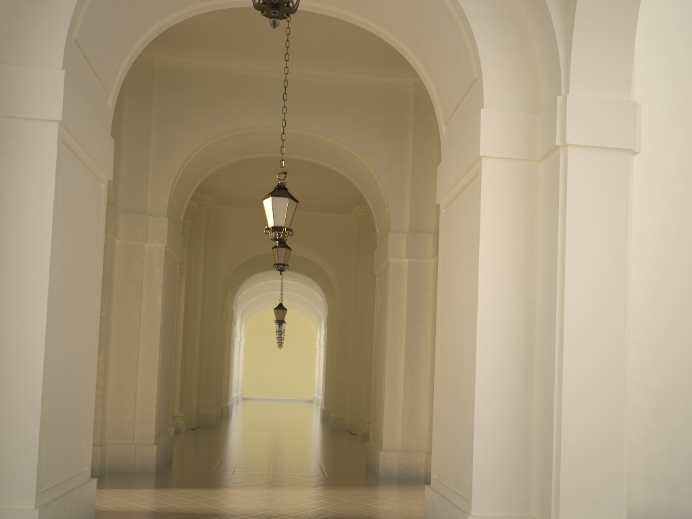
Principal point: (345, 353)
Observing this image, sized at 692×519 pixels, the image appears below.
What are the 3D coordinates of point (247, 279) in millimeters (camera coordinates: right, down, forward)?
(-3749, -2840, 22562)

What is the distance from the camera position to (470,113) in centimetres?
566

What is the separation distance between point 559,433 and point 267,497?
4089 millimetres

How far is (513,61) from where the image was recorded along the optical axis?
533 cm

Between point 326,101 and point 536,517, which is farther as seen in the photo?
point 326,101

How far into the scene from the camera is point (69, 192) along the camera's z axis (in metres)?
5.19

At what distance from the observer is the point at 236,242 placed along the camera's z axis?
1792 cm

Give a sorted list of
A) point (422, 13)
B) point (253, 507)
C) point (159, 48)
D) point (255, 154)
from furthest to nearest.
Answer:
point (255, 154) → point (159, 48) → point (253, 507) → point (422, 13)

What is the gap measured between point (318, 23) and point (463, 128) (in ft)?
12.7

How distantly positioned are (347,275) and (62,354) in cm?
1352

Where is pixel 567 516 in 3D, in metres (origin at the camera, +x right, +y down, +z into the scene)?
(1.80, 1.32, 4.80)

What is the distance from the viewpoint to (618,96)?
16.4ft

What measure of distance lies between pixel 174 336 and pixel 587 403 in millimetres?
7580

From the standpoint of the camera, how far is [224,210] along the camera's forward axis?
17764mm

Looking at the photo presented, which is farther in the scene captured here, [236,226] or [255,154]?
[236,226]

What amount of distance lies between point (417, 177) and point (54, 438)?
695 centimetres

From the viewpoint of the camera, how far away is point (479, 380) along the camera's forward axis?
17.0 feet

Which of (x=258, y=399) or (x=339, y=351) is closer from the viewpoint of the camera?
(x=339, y=351)

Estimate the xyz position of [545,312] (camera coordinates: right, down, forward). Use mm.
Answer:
(1720, -356, 5097)

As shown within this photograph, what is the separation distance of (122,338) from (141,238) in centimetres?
159

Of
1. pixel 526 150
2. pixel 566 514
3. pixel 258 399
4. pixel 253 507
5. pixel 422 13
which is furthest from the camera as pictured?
pixel 258 399

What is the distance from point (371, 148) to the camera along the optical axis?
385 inches

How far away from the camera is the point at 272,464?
34.4 feet
